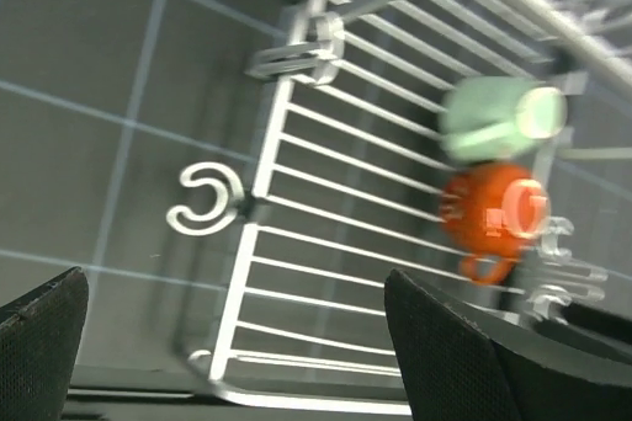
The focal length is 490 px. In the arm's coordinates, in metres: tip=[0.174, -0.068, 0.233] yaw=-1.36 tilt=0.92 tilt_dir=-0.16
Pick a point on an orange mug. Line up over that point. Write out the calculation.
Orange mug: at (493, 203)
Going straight down, the gripper lands at: (102, 237)
Error right in the picture ≈ 0.295 m
Error up in the picture ≈ 0.026 m
Picture right, in the arm's axes = (cos(yaw), sin(yaw)) = (cos(-1.36), sin(-1.36)) = (0.209, -0.978)
Picture up, in the arm's axes = (-sin(yaw), cos(yaw)) = (0.978, 0.209)
Move = error right × picture right + error up × picture up = 0.295 × (0.209, -0.978) + 0.026 × (0.978, 0.209) = (0.087, -0.283) m
Goal = tip + move = (0.174, -0.068) + (0.087, -0.283) = (0.261, -0.351) m
Distance to move = √(0.087² + (-0.283)²) = 0.296 m
Already lined up (within 0.02 m)? 0.296 ≥ 0.02, so no
